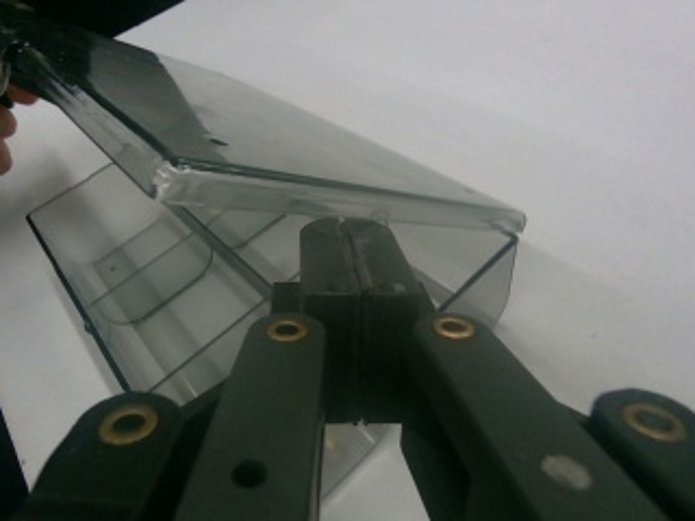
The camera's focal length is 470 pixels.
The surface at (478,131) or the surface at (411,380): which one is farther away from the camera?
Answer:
the surface at (478,131)
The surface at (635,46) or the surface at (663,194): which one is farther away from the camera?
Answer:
the surface at (635,46)
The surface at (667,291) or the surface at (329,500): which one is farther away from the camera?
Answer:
the surface at (667,291)
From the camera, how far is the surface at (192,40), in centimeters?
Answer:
42.4 cm
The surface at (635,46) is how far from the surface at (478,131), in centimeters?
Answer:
11.4 cm
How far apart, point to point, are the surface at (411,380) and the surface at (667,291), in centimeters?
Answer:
14.6 cm
